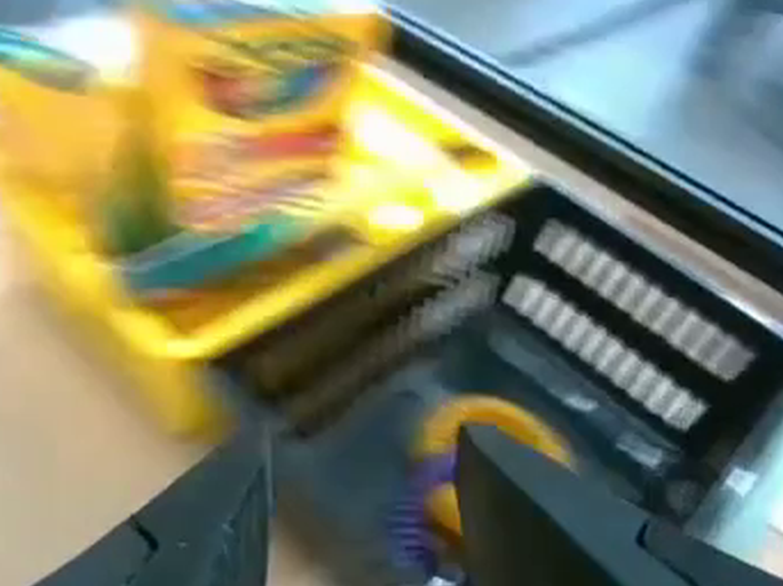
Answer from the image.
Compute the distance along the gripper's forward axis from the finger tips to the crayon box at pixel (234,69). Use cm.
approx. 12.6 centimeters
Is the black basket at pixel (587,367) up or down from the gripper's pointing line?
down
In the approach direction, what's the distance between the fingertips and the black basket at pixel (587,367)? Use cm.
approx. 15.2 centimeters
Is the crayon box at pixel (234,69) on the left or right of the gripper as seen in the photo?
left
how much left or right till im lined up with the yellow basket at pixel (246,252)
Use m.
left 0.028 meters
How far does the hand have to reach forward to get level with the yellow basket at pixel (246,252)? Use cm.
approx. 9.8 centimeters
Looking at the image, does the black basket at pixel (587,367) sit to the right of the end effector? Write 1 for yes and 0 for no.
1
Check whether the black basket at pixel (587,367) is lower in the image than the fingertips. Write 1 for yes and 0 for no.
0
